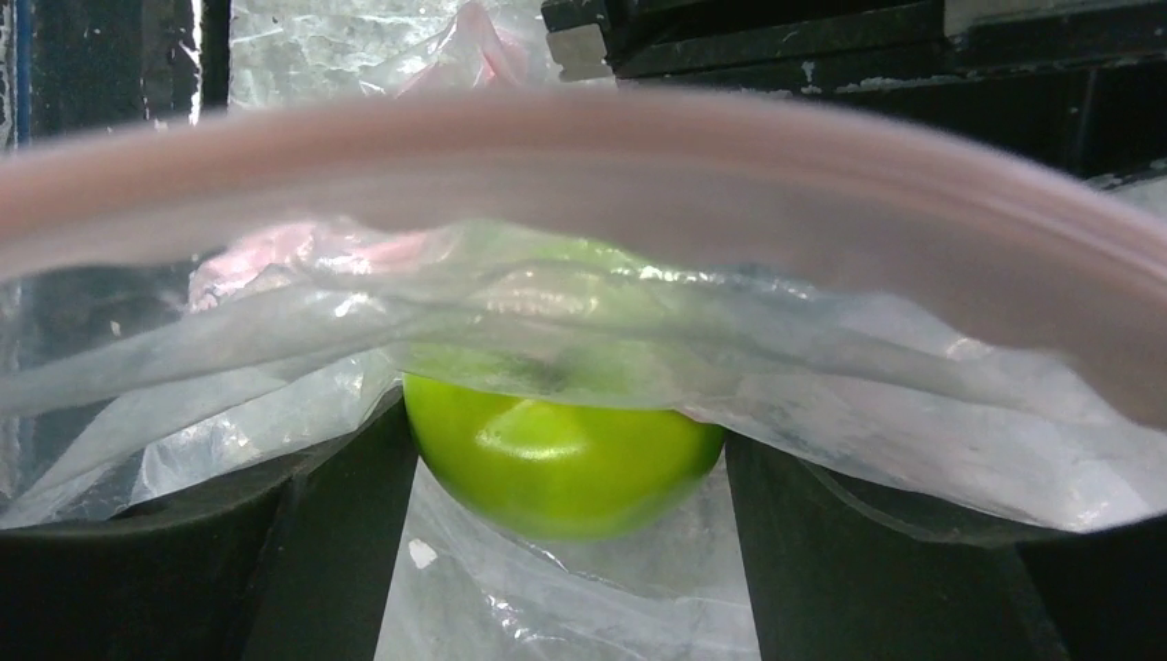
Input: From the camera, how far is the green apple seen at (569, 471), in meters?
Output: 0.116 meters
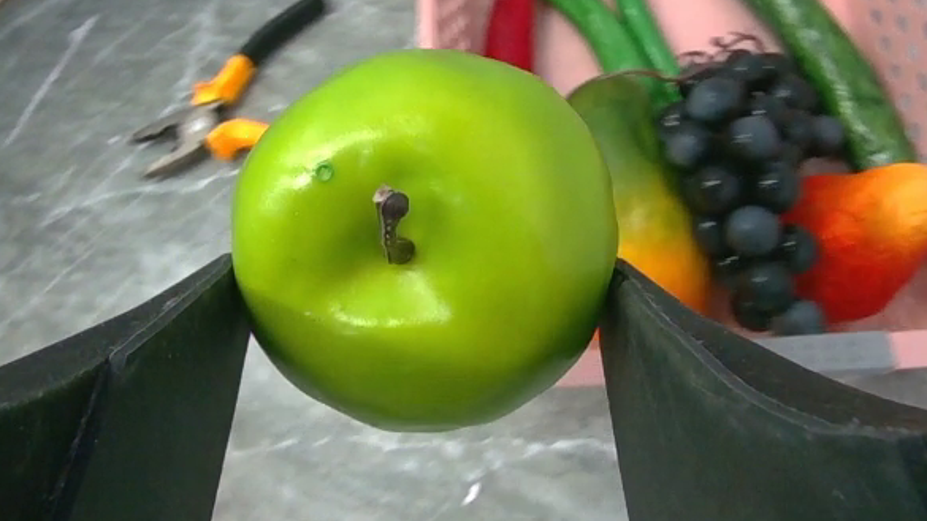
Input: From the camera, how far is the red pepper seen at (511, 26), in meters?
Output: 0.342 meters
